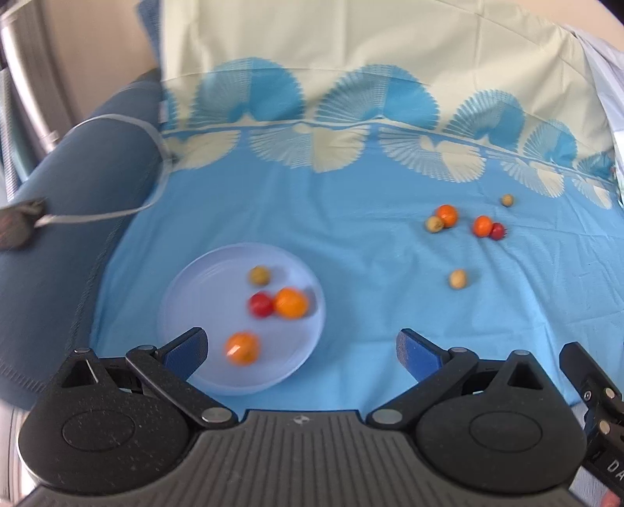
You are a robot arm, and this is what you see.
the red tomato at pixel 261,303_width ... 29 mm
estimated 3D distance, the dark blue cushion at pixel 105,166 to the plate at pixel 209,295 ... 281 mm
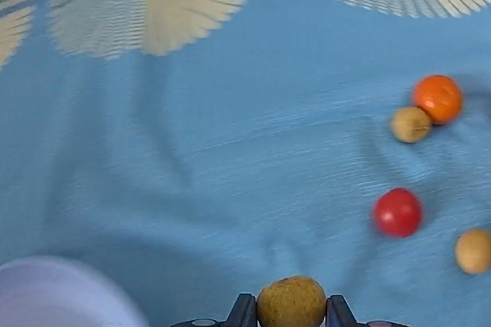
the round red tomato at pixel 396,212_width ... 31 mm
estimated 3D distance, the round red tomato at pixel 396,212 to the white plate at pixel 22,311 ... 258 mm
